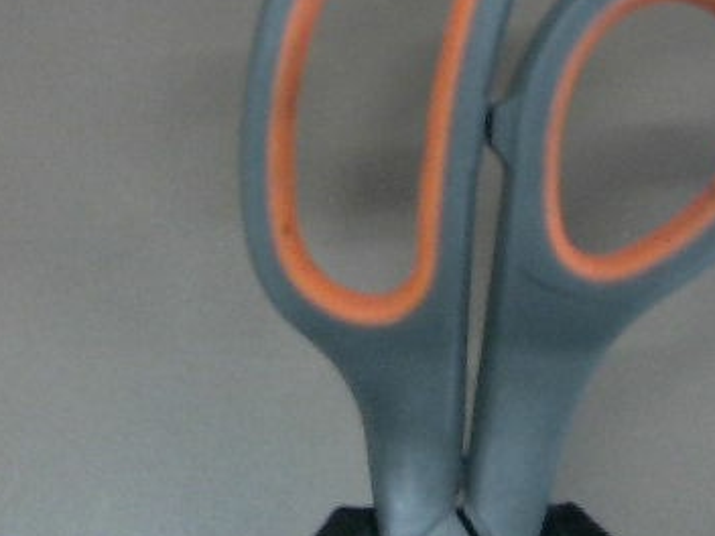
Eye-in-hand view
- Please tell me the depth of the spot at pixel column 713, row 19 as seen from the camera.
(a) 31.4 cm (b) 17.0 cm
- (b)
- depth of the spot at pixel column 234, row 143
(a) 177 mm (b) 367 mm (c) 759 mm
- (a)
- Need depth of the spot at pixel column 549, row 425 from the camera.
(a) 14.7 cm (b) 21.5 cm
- (a)
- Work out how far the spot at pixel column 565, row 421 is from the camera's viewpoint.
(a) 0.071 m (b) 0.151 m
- (b)
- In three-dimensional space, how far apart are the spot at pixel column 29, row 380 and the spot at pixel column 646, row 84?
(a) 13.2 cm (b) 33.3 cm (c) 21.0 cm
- (a)
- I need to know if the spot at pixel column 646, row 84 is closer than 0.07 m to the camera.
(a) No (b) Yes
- (a)
